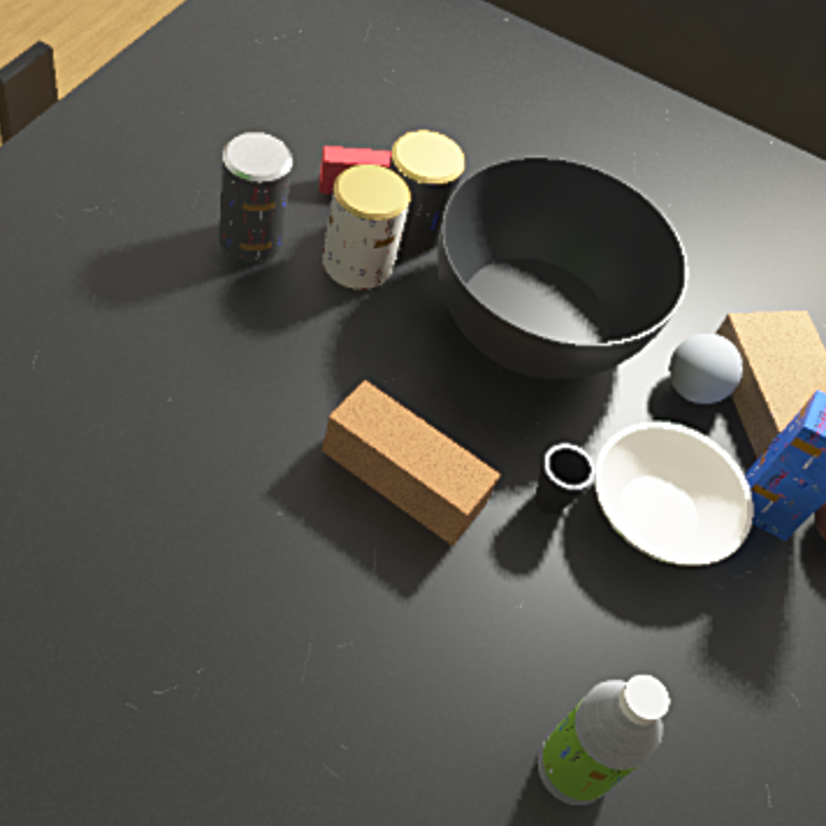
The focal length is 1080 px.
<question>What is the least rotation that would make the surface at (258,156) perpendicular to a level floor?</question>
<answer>about 90°</answer>
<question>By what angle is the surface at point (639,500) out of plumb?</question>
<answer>about 90°</answer>
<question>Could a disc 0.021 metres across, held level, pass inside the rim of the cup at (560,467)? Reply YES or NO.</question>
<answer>YES</answer>
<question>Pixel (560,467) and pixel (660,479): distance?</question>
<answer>about 0.110 metres</answer>
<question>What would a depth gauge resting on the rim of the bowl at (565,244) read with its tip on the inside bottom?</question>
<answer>about 0.106 metres</answer>
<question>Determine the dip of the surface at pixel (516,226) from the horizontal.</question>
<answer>about 59°</answer>
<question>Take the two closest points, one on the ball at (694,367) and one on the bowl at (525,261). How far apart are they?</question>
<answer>about 0.032 metres</answer>
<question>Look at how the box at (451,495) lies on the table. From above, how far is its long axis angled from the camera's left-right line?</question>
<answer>about 35°</answer>
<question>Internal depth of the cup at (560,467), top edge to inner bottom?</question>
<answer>about 0.058 metres</answer>
